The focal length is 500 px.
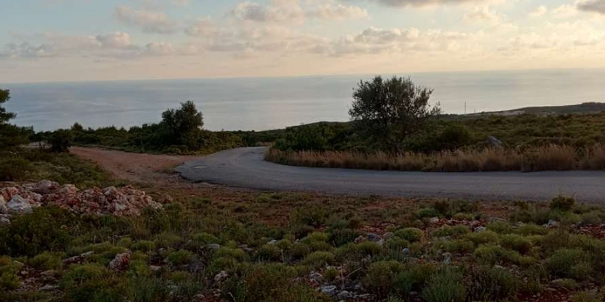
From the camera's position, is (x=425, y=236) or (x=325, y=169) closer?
(x=425, y=236)

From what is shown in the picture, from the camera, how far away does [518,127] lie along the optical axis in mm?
37804

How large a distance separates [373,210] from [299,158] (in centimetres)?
1415

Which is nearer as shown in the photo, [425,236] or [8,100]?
[425,236]

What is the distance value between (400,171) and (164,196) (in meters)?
8.52

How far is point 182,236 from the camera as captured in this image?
8318 millimetres

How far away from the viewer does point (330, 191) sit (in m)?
14.9

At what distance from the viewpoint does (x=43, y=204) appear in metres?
11.1

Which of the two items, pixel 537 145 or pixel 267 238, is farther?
pixel 537 145

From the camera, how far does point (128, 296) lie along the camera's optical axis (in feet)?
15.8

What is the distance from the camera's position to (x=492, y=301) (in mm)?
4668

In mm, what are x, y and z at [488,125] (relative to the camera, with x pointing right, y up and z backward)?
(15580, 2101, -41780)

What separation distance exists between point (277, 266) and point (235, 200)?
790 cm

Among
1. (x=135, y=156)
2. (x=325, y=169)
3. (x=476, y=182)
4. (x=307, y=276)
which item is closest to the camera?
(x=307, y=276)

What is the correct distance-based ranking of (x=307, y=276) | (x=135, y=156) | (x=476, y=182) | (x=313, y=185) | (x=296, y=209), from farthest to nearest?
(x=135, y=156)
(x=313, y=185)
(x=476, y=182)
(x=296, y=209)
(x=307, y=276)

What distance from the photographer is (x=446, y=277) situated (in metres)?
4.92

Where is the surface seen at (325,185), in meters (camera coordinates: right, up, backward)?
(0.74, -1.12, -16.12)

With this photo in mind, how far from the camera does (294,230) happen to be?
27.8ft

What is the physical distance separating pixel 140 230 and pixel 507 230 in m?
6.02

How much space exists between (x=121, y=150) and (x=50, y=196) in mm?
31979

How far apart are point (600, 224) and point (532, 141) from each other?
21713 mm

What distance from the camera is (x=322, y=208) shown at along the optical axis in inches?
419

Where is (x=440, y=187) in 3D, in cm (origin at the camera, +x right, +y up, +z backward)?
(373, -100, -1354)
